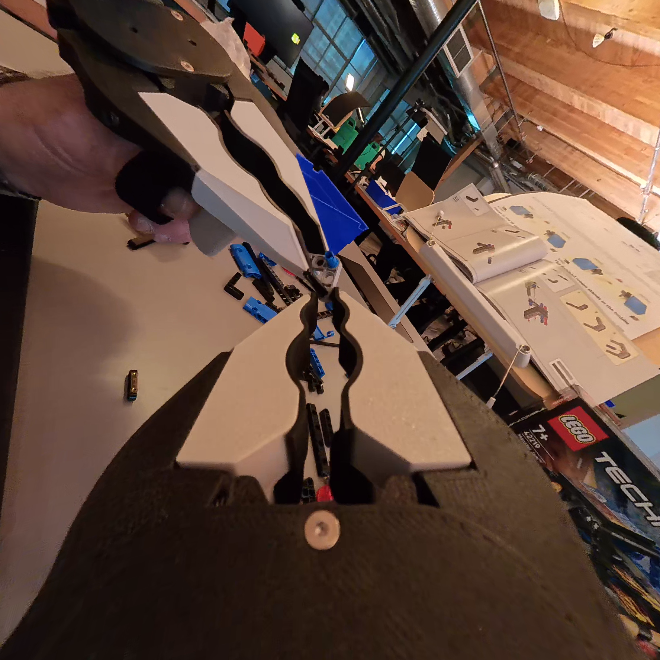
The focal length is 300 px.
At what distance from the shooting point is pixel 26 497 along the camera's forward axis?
0.474 feet

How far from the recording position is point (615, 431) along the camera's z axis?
25.5cm

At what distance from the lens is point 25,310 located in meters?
0.193

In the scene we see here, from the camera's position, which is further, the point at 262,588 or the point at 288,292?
the point at 288,292

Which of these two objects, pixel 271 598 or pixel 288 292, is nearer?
pixel 271 598

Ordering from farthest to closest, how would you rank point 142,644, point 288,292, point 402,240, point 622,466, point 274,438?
point 402,240 > point 288,292 > point 622,466 > point 274,438 > point 142,644

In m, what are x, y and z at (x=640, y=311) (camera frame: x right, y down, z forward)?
(0.394, -0.025, 0.387)

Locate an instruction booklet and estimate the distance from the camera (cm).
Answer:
[547, 275], 40.4 cm

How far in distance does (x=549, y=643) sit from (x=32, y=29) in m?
0.784

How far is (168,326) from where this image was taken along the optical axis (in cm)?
26.0

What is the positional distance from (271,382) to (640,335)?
0.486 m

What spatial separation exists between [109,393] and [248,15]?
6.405 meters

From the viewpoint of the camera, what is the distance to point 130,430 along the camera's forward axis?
0.629 feet

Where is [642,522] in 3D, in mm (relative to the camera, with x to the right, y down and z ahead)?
(245, 151, 244)

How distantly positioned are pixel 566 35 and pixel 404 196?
3.824 m

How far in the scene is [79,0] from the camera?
4.58 inches

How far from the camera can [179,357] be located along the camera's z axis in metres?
0.249

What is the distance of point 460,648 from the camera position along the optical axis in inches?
1.56
